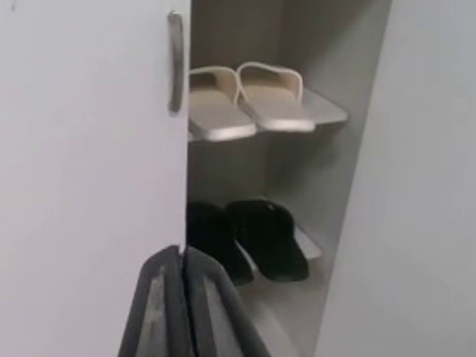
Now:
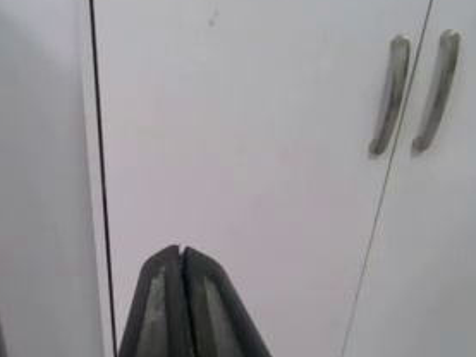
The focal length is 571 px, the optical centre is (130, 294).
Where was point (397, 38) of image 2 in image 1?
[171, 14]
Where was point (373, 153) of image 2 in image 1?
[172, 111]
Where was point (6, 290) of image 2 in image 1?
out of view
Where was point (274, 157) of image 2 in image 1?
[89, 121]
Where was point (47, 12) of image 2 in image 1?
out of view
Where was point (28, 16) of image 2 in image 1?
out of view
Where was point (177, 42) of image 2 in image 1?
out of view
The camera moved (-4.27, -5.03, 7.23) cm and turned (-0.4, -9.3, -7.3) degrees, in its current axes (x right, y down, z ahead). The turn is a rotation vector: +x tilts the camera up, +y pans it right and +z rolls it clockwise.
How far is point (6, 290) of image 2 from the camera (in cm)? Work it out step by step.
In image 1: out of view, so can't triangulate
Depth ≈ 79.8 cm
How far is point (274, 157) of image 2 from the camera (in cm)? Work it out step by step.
In image 1: (89, 121)
Lens distortion: small
With the camera's turn undone = (89, 121) rotated by (0.4, 9.3, 7.3) degrees = (204, 118)
Shift in x = 204 - 274 = -70 px
Pixels from centre = 204 - 130 = 74 px
Depth = (focal length × move right - pixels from centre × move ahead) / shift = (571 × (-4.27) - 74 × 7.23) / (-70) = (-2438.17 - 535.02) / (-70) = -2973.19 / (-70) = 42.5 cm
